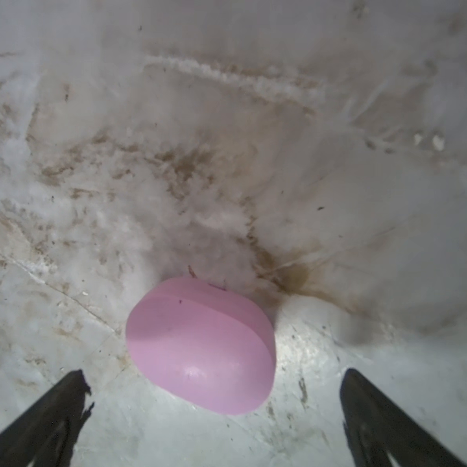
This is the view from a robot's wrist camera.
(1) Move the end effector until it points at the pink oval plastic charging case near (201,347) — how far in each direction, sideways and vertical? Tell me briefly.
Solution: 0.004 m left and 0.009 m up in the tool frame.
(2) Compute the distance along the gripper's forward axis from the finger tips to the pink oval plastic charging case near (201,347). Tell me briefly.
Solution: About 0.008 m.
